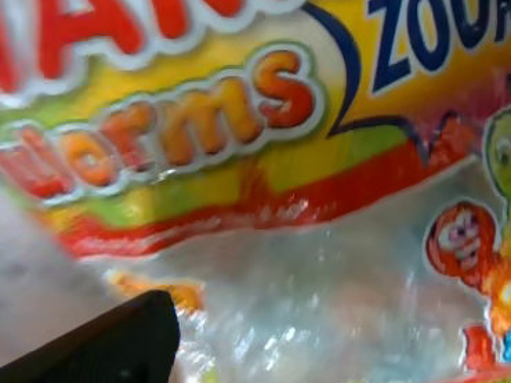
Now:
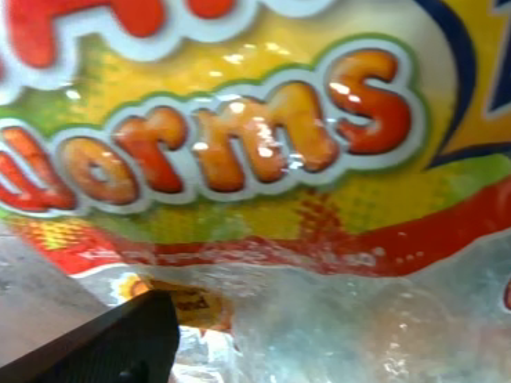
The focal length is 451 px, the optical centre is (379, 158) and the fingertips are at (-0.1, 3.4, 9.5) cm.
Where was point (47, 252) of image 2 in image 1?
[56, 236]
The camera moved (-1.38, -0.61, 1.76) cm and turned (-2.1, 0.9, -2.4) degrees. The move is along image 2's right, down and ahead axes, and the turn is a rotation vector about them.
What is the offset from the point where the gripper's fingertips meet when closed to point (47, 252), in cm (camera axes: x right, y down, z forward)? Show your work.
Match in image 1: (56, 236)
Lens distortion: small
Without the rotation = (56, 236) rotated by (2.1, -0.9, 2.4) degrees = (44, 206)
Disparity in y = 206 - 252 = -46 px
Pixels from centre = 206 - 158 = 48 px
Depth = (focal length * move down - pixels from centre * move ahead) / disparity = (451 * (-0.61) - 48 * 1.76) / (-46) = (-275.11 - 84.48) / (-46) = -359.59 / (-46) = 7.8 cm
Right of the camera: about -5.9 cm
Down from the camera: about 1.7 cm
Offset = (right, down, depth) - fingertips = (-5.9, 1.7, 7.8) - (-0.1, 3.4, 9.5) = (-5.8, -1.7, -1.7) cm
Between the fingers? no
